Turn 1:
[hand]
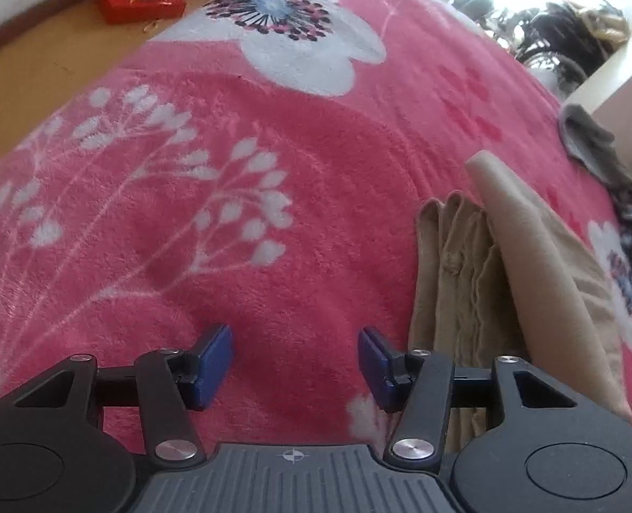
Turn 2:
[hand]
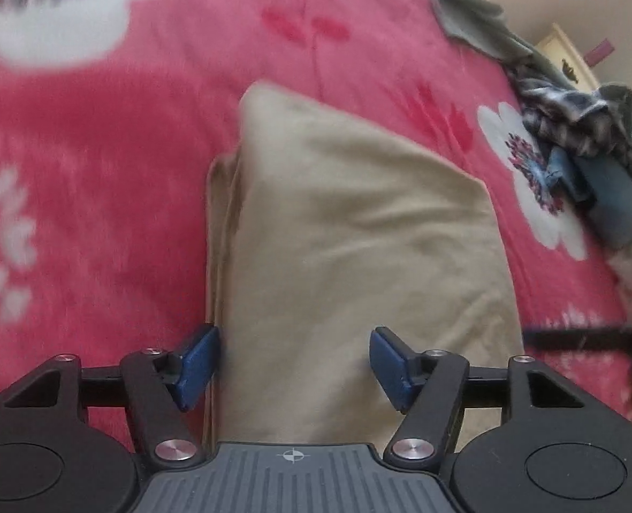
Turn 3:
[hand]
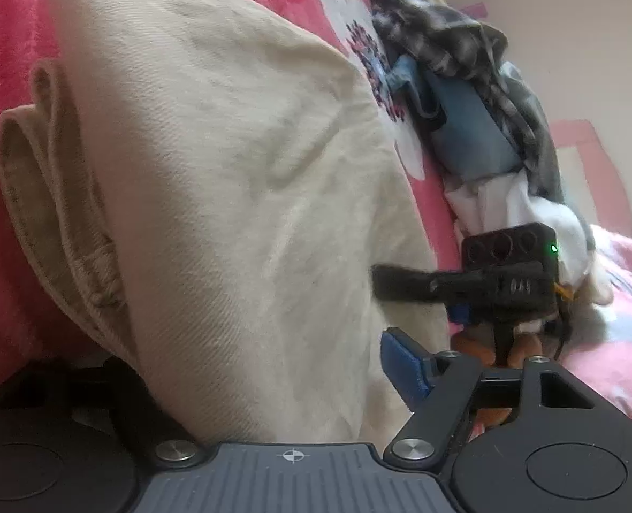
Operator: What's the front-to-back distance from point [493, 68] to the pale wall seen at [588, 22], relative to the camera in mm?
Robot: 836
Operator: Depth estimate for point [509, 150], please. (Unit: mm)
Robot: 542
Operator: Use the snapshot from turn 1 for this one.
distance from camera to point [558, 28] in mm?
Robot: 1630
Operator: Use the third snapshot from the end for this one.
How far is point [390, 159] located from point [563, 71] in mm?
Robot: 2191
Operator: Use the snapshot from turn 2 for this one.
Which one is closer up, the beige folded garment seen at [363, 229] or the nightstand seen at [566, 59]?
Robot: beige folded garment
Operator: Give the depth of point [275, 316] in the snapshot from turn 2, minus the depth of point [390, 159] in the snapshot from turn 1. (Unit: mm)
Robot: -133
